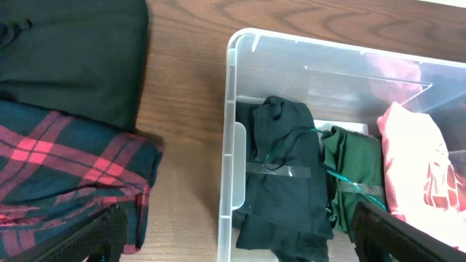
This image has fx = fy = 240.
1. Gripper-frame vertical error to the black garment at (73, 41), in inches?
1.7 up
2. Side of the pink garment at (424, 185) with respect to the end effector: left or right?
right
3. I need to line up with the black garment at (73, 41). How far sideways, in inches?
8.0 to the left
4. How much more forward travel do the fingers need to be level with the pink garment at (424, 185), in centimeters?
17.1
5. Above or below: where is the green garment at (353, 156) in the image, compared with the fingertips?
Above.
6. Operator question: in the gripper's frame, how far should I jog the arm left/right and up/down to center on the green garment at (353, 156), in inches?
6.1 to the right and 3.6 down
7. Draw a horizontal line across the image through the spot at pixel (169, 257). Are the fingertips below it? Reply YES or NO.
NO.
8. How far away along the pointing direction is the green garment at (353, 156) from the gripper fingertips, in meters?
0.189
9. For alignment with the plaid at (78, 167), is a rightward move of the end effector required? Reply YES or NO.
NO.
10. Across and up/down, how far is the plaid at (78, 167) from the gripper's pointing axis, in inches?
6.7 to the left and 3.0 down
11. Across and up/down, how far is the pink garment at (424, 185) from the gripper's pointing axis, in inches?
9.7 to the right and 4.9 down
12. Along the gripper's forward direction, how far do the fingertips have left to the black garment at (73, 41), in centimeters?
24.6
